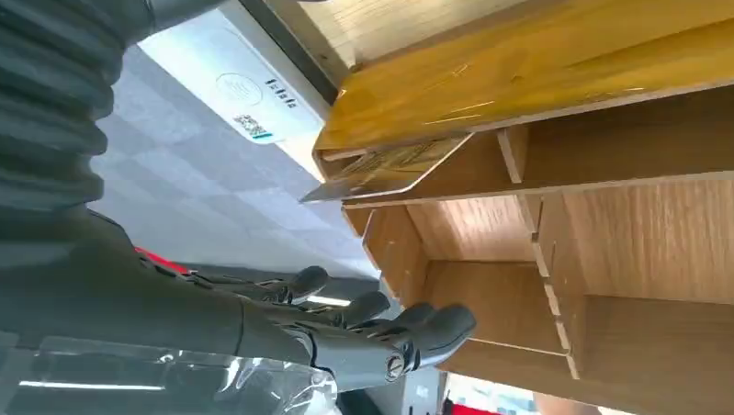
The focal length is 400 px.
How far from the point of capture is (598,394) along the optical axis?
205 mm

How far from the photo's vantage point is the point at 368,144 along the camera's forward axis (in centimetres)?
18.8

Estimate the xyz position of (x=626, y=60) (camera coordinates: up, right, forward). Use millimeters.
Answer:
(47, 83, 125)

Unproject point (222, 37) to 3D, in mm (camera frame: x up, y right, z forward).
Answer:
(89, -75, 207)

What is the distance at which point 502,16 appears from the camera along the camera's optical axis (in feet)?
0.586

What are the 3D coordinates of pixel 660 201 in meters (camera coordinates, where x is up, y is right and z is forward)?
(0.003, 0.135, 0.180)

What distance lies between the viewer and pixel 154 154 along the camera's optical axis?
2.467 metres

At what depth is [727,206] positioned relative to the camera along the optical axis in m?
0.167

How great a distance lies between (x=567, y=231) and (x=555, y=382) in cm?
8.7

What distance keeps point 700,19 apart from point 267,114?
0.218m

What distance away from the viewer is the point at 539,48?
0.151m

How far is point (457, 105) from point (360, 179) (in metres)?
0.052

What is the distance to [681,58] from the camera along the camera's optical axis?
115 millimetres

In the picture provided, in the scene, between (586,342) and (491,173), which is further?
(586,342)

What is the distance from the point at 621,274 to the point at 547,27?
0.140 metres

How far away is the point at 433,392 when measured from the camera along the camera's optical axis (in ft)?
4.284

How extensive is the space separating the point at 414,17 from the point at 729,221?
17.1cm

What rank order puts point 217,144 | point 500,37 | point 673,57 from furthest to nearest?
point 217,144
point 500,37
point 673,57

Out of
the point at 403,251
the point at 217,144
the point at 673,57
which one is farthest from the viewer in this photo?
the point at 217,144

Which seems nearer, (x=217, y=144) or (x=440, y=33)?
(x=440, y=33)

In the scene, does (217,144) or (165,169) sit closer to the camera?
(217,144)

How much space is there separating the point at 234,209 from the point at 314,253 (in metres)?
0.747

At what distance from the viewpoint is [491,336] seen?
0.230 meters
